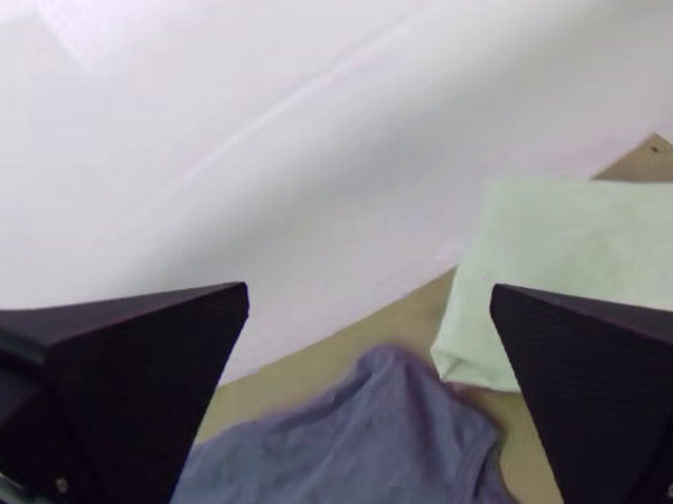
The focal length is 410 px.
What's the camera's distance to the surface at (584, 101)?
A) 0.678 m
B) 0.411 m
B
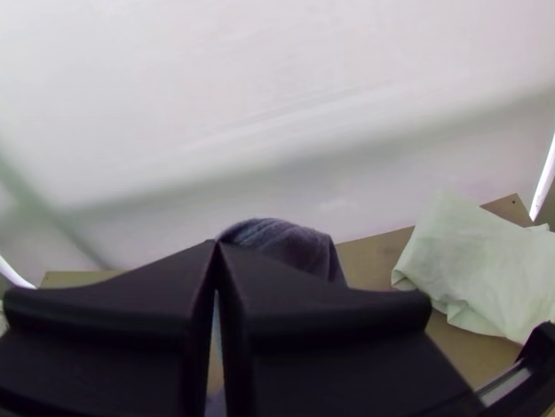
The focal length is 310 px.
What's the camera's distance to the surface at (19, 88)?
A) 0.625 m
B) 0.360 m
B
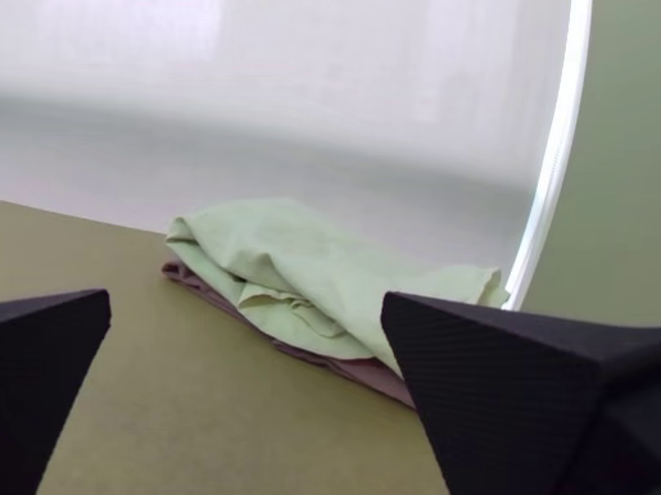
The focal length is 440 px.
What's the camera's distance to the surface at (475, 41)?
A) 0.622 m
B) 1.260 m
A
